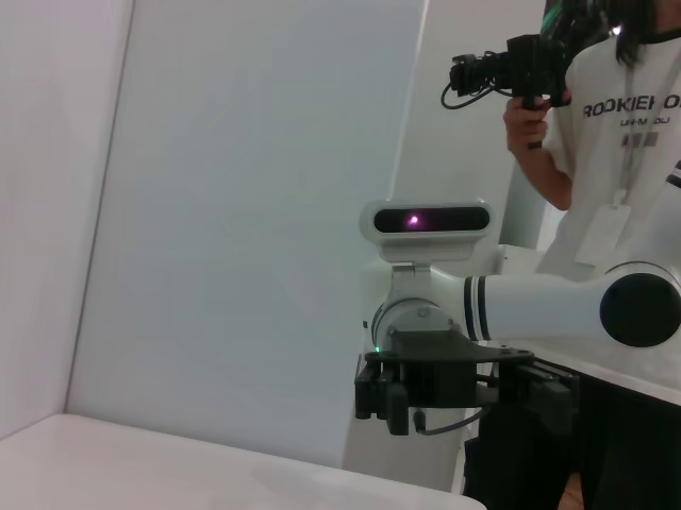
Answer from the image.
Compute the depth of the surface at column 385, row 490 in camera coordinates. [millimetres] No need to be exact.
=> 842 millimetres.
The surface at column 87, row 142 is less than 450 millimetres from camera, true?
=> No.
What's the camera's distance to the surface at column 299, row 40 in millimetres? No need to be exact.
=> 844 millimetres.
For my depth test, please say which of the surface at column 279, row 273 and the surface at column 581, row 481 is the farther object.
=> The surface at column 581, row 481.
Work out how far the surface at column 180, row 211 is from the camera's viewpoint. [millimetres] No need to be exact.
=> 865 millimetres.
